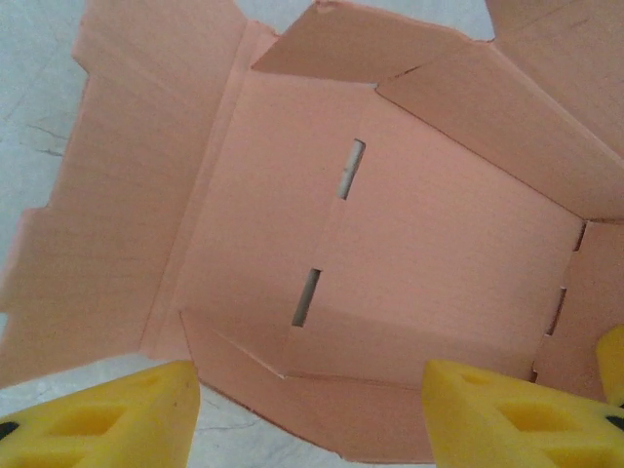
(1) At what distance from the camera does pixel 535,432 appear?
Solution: 5.9 cm
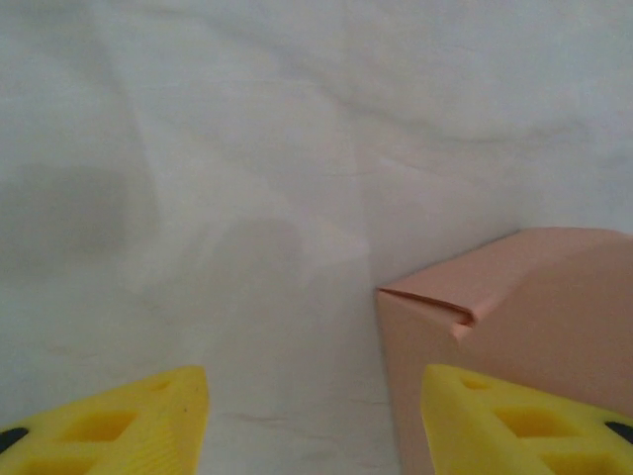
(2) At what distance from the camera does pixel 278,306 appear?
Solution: 12.1 cm
